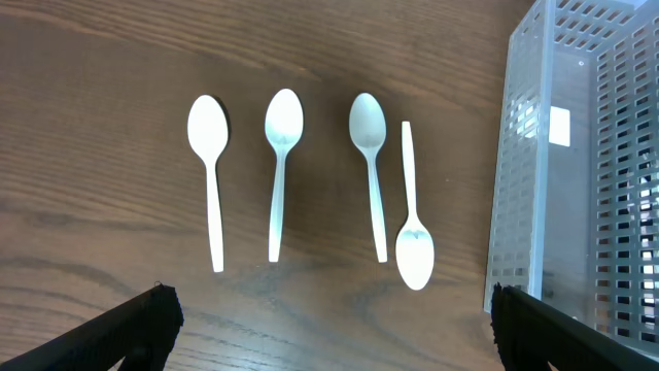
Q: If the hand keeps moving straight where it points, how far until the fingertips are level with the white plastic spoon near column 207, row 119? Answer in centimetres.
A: 25.0 centimetres or so.
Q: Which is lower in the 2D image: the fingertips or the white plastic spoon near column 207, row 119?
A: The fingertips are lower in the 2D image.
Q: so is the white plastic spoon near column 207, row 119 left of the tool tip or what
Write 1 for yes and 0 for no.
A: 1
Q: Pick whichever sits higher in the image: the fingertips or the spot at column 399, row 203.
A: In the image, the spot at column 399, row 203 appears higher than the fingertips.
